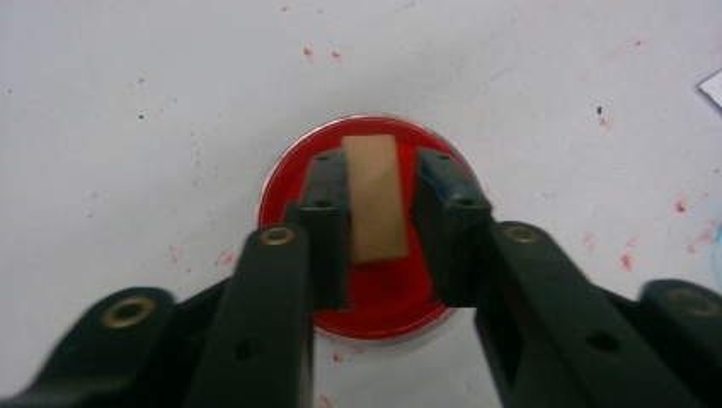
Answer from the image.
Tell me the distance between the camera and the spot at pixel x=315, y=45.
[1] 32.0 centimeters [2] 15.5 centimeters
[2]

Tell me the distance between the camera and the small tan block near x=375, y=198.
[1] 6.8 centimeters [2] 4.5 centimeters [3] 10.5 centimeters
[3]

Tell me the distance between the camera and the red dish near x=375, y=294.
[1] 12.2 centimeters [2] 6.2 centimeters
[1]

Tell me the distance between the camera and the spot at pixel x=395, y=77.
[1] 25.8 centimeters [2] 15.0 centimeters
[2]

